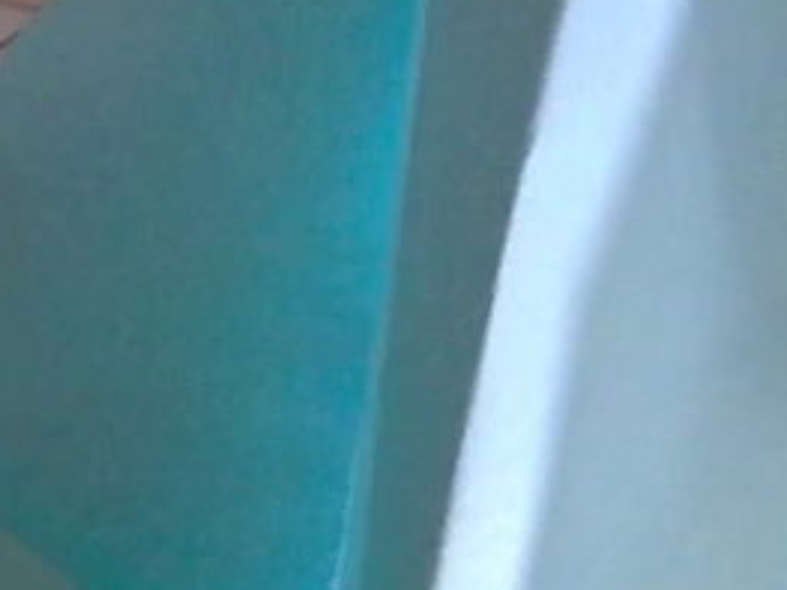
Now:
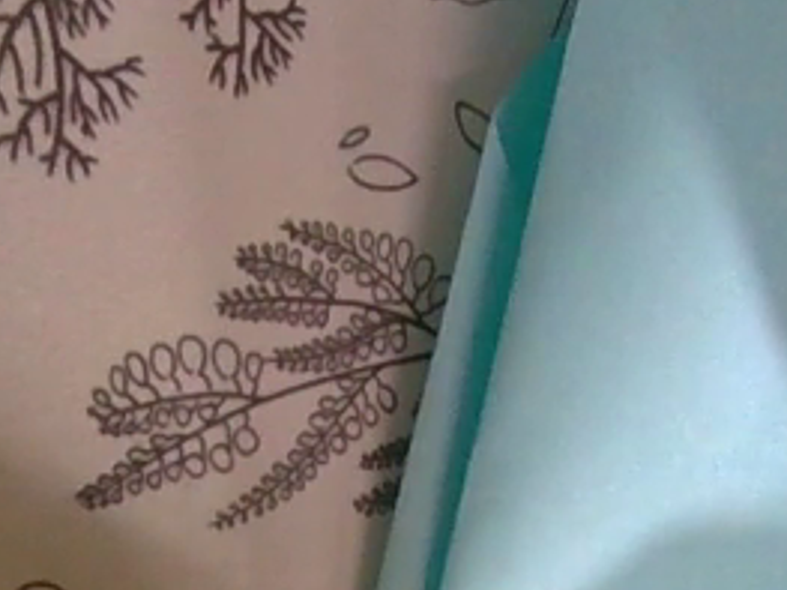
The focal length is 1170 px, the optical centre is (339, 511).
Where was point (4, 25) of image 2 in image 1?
out of view
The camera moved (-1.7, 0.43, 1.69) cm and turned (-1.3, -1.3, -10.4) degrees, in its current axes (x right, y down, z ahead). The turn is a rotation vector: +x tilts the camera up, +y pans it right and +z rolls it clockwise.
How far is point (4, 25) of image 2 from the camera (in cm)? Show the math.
Same point in image 1: out of view, so can't triangulate
Depth ≈ 7.0 cm
